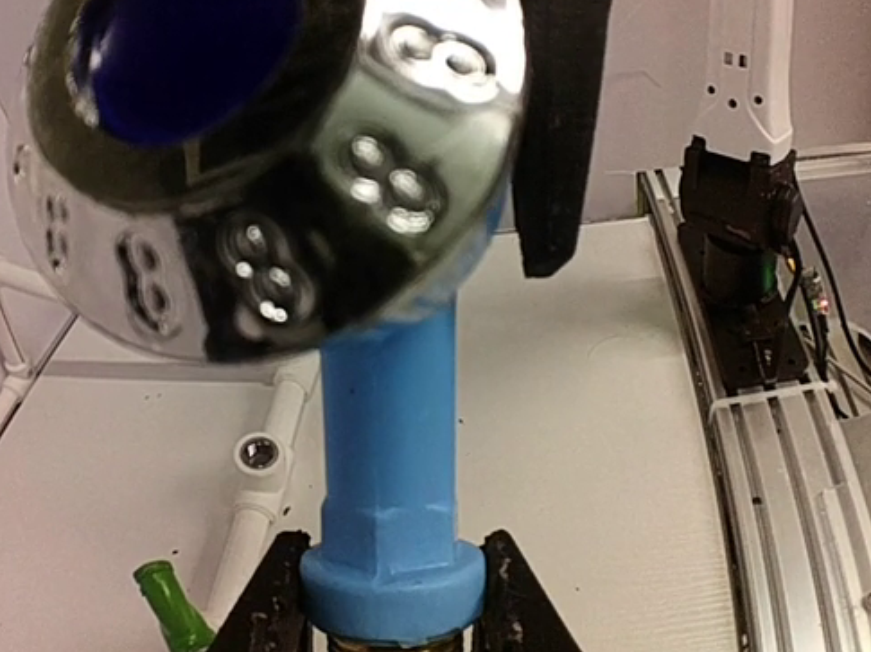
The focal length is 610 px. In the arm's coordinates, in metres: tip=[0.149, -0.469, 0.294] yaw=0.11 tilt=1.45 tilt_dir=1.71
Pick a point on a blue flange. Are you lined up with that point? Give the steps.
Blue flange: at (388, 577)
Spot straight below the gripper: (401, 551)
Gap right in the image ≈ 0.003 m
Gap up in the image ≈ -0.016 m
Image right, in the arm's axes = (cos(yaw), sin(yaw)) = (cos(0.11), sin(0.11)) = (0.994, 0.110)
Image up, in the arm's axes = (-sin(yaw), cos(yaw)) = (-0.110, 0.994)
Move = gap right × image right + gap up × image up = 0.003 × (0.994, 0.110) + (-0.016) × (-0.110, 0.994) = (0.005, -0.016) m
New position = tip + move = (0.149, -0.469) + (0.005, -0.016) = (0.154, -0.485) m
Length of the move = √(0.005² + (-0.016)²) = 0.017 m
Lined up (within 0.02 m)? 0.017 < 0.02, so yes
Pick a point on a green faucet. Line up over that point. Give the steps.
Green faucet: at (164, 606)
Spot straight below the gripper: (401, 551)
Gap right in the image ≈ -0.152 m
Gap up in the image ≈ 0.058 m, ignoring height (the point only appears below the landing spot because of the viewpoint)
Image right, in the arm's axes = (cos(yaw), sin(yaw)) = (cos(0.11), sin(0.11)) = (0.994, 0.110)
Image up, in the arm's axes = (-sin(yaw), cos(yaw)) = (-0.110, 0.994)
Move = gap right × image right + gap up × image up = -0.152 × (0.994, 0.110) + 0.058 × (-0.110, 0.994) = (-0.157, 0.041) m
New position = tip + move = (0.149, -0.469) + (-0.157, 0.041) = (-0.008, -0.428) m
Length of the move = √((-0.157)² + 0.041²) = 0.162 m
Lined up before moving (within 0.02 m)? 0.162 ≥ 0.02, so no
